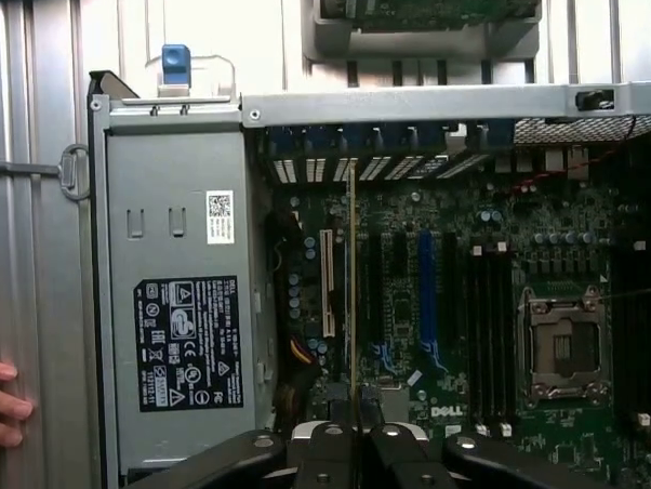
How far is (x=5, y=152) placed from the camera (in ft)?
1.182

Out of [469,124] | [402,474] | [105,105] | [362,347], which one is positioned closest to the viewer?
[402,474]

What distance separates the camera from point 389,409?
1.123 ft

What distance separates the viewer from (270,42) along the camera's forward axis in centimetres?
37.3

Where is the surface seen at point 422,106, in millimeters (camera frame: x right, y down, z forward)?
(46, -66, 204)

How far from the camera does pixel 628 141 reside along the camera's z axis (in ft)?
1.074

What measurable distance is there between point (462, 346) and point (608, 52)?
0.296 m

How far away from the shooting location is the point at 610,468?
0.355 meters

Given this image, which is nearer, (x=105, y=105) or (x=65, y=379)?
(x=105, y=105)

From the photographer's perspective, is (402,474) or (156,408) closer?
(402,474)

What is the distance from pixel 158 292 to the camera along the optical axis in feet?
0.668

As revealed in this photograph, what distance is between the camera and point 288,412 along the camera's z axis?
279mm

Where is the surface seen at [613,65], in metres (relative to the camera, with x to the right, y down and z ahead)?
(0.260, -0.161, 0.384)

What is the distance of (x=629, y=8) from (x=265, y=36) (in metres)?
0.329

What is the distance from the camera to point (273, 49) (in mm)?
373

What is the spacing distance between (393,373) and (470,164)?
0.582 ft

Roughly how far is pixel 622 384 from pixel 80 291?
1.534ft

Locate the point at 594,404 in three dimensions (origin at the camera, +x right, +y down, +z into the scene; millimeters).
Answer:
(228, 136, 355)

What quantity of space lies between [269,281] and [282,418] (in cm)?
9.3

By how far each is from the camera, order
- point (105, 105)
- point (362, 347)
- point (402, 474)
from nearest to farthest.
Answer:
point (402, 474) < point (105, 105) < point (362, 347)

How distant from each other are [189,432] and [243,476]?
13.5cm

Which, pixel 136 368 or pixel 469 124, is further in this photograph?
pixel 469 124

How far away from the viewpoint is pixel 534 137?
0.307m
